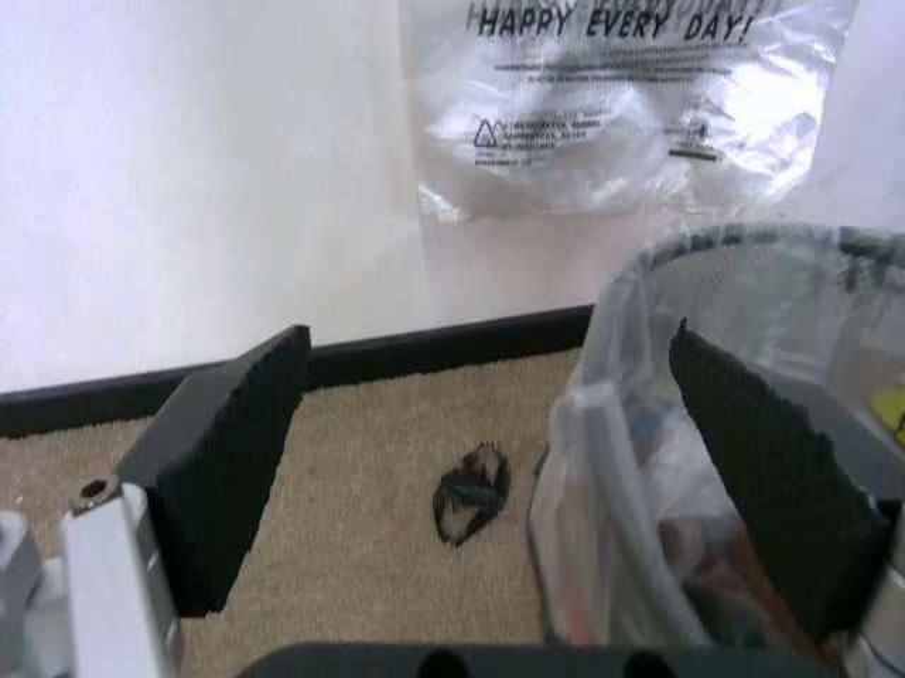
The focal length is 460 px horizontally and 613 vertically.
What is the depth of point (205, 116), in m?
0.384
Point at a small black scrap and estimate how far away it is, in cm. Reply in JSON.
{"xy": [473, 490], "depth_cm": 49.4}
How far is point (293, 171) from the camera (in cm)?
42.3
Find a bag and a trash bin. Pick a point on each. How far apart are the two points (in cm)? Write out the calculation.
Bag: at (555, 106), depth ~ 37.4 cm
Trash bin: at (837, 288), depth ~ 24.6 cm
Difference across the image ~ 17.3 cm
Depth difference = 37.4 - 24.6 = 12.8 cm
Total distance = sqrt(difference across the image**2 + depth difference**2) = sqrt(17.3**2 + 12.8**2) = 21.5 cm
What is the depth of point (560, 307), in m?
0.570
